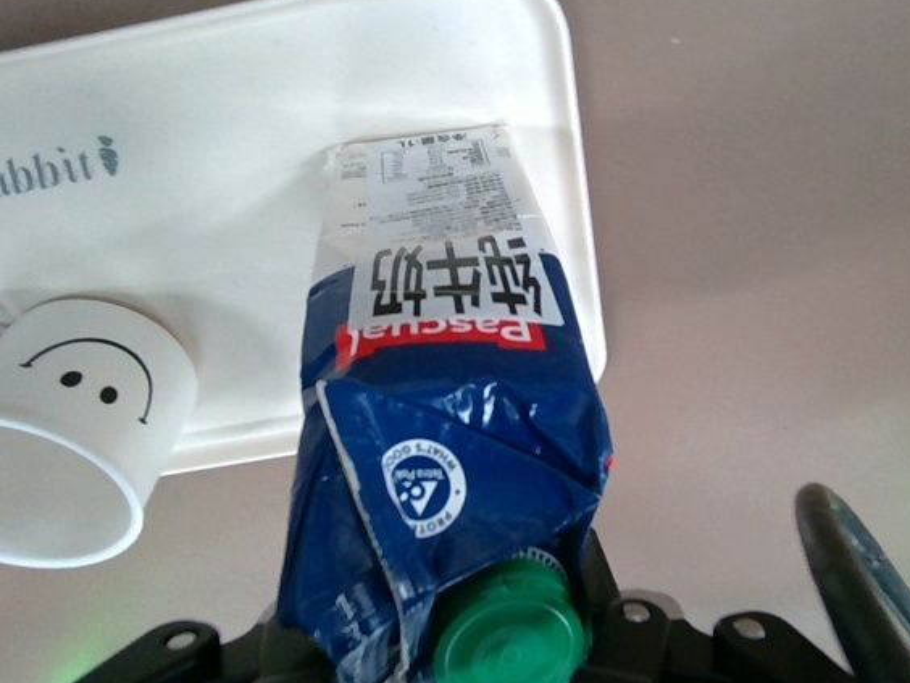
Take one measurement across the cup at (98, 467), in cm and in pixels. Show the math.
True size ≈ 11.8 cm
Opposite edges: (98, 301), (98, 562)
Apparent size = 562 - 301 = 261 px
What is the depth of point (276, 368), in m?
0.327
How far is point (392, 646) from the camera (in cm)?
11.3
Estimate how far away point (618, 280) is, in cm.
31.5
